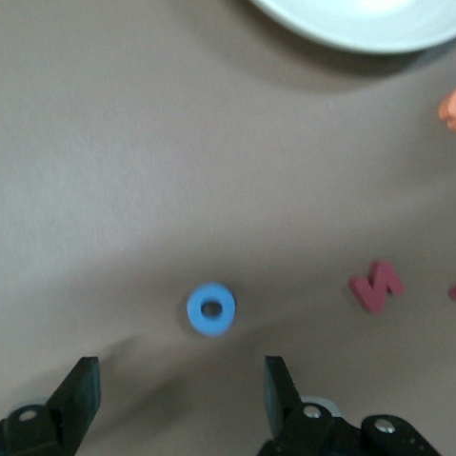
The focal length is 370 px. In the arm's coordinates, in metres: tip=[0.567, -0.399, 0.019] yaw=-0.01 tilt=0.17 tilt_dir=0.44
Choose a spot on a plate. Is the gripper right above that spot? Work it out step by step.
Plate: pixel (383, 27)
Spot straight below the gripper: (176, 348)
Gap right in the picture ≈ 0.116 m
Gap up in the picture ≈ 0.171 m
Picture right, in the arm's axes = (cos(yaw), sin(yaw)) = (cos(-0.01), sin(-0.01)) = (1.000, -0.010)
Picture up, in the arm's axes = (-sin(yaw), cos(yaw)) = (0.010, 1.000)
Move = gap right × picture right + gap up × picture up = 0.116 × (1.000, -0.010) + 0.171 × (0.010, 1.000) = (0.118, 0.170) m
Goal = tip + move = (0.567, -0.399) + (0.118, 0.170) = (0.685, -0.229) m
Distance to move = √(0.118² + 0.170²) = 0.207 m
Lined up (within 0.02 m)? 0.207 ≥ 0.02, so no
